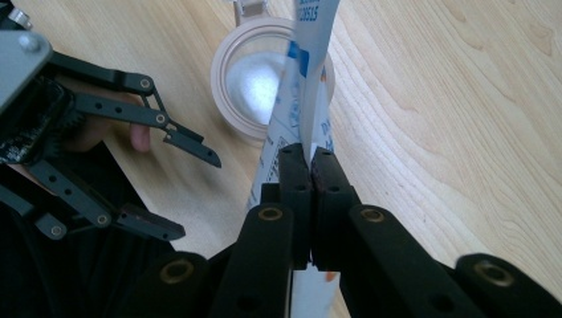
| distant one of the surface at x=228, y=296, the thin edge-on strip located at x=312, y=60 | the thin edge-on strip located at x=312, y=60 |
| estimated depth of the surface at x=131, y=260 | 310 mm |
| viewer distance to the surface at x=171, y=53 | 267 mm |
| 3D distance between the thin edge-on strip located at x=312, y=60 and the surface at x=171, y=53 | 210 mm |
